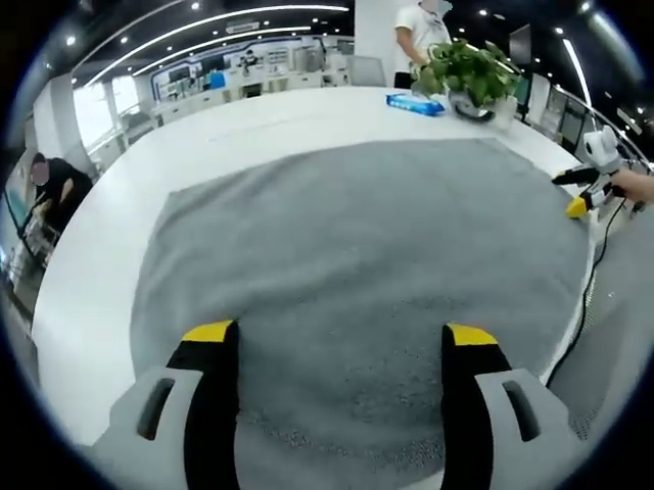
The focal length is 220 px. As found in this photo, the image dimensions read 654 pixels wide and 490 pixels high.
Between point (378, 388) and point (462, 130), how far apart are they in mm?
582

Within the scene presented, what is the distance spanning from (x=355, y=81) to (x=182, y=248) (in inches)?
96.48

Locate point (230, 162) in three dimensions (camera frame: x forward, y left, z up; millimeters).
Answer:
(278, 153, 109)

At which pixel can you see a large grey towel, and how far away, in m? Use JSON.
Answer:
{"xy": [357, 255], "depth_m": 0.158}

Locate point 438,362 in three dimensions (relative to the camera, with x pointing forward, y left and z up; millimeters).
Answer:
(100, -60, -73)

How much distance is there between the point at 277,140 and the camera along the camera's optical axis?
331 mm

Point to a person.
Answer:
(419, 36)

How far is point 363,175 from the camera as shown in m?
0.240

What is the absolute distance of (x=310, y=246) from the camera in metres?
0.164

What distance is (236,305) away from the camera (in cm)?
12.7

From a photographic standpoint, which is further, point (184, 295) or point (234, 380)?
point (184, 295)

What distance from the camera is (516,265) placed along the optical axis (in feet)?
0.475

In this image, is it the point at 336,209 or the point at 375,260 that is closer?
the point at 375,260

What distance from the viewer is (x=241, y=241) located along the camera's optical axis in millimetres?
168

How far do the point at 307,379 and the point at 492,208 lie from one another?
247 millimetres

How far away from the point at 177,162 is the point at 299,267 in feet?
1.155

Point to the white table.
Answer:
(112, 236)

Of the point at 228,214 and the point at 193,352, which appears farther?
the point at 228,214

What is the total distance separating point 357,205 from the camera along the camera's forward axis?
0.199 metres

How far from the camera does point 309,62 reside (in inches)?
101.55
